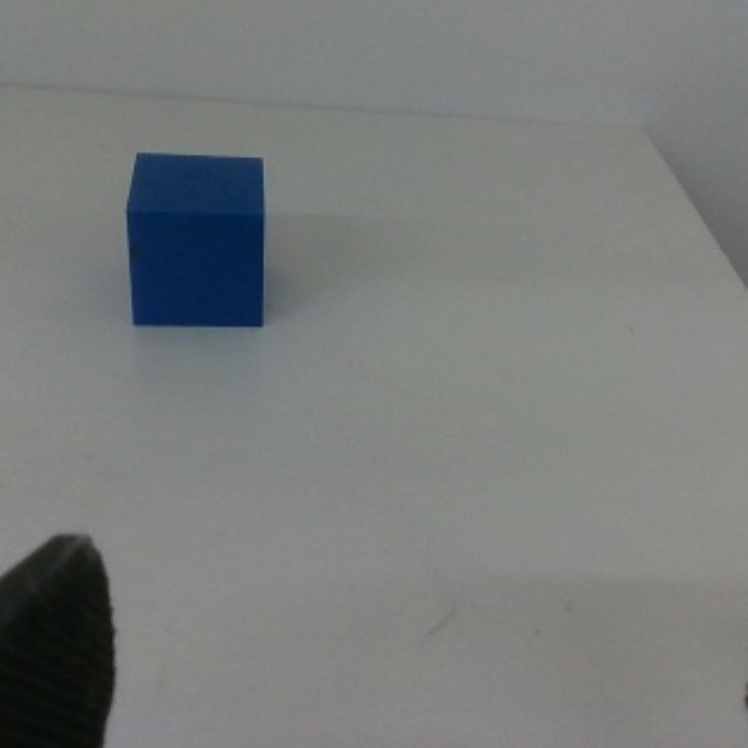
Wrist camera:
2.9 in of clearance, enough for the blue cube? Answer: yes
